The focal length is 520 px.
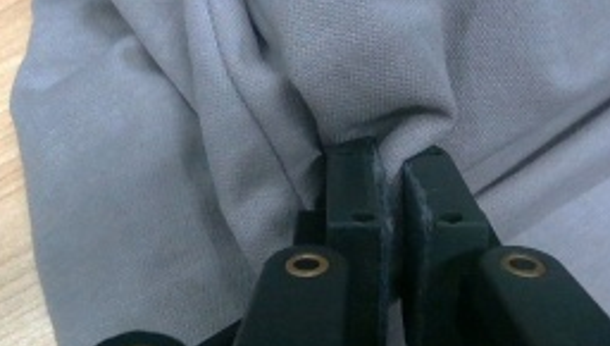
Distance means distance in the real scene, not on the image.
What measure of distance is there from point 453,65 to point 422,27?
0.010m

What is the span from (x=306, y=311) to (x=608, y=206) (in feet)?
0.225

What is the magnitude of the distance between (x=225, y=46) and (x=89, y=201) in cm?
4.1

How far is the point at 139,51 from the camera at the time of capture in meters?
0.123

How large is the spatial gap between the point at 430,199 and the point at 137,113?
67mm

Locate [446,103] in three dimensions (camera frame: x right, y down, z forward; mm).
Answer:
(26, -13, 93)

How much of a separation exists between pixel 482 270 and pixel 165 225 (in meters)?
0.061

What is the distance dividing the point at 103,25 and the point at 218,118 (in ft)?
0.180

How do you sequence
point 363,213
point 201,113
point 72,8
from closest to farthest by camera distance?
point 363,213, point 201,113, point 72,8

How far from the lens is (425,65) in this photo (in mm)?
90

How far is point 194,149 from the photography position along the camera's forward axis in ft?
0.353

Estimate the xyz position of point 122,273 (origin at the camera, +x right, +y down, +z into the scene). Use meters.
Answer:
(-0.034, 0.019, 0.100)

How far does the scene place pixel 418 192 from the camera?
0.278 feet

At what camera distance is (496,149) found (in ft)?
0.322

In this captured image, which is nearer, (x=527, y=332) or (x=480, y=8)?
(x=527, y=332)

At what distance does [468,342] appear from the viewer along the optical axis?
0.243ft

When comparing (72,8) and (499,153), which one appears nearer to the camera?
(499,153)

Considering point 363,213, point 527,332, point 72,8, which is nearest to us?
point 527,332

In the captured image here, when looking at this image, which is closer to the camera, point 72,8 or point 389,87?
point 389,87

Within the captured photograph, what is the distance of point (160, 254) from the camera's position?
10.0 cm

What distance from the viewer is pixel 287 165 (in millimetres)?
100

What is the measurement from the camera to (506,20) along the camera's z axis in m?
0.093

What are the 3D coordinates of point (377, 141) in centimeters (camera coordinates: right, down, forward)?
(1.4, -0.6, 10.0)
